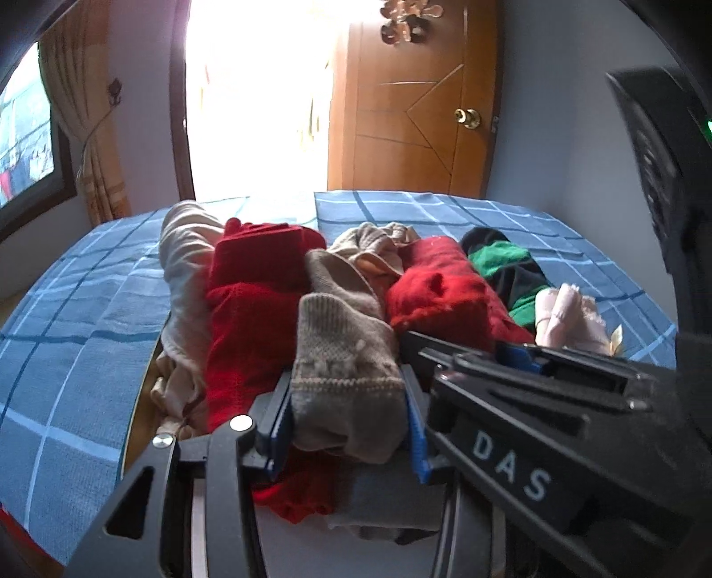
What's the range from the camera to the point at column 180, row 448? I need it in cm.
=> Roughly 6.4 centimeters.
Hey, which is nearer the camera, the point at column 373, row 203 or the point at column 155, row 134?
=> The point at column 373, row 203.
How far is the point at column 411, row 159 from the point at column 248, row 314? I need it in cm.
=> Roughly 99.2 centimeters.
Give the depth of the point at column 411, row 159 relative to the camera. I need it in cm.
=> Roughly 90.8 centimeters.
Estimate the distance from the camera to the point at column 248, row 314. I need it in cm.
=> Roughly 11.7 centimeters.
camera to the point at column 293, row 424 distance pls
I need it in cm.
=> Roughly 8.8 centimeters.
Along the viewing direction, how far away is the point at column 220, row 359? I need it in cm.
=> Roughly 11.4 centimeters.
